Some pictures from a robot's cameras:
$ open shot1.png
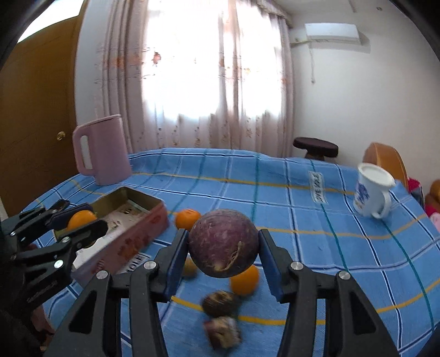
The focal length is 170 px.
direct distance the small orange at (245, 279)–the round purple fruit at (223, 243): 10.4 cm
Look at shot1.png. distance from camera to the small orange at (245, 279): 16.7 cm
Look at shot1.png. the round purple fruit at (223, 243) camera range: 9.3 cm
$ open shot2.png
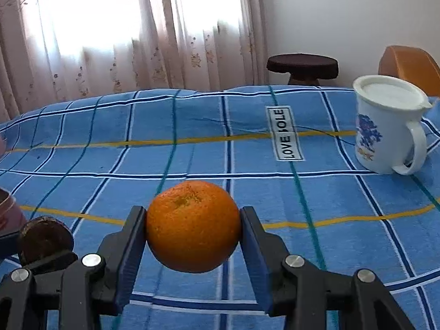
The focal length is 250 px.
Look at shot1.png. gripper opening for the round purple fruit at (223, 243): 4.6 cm
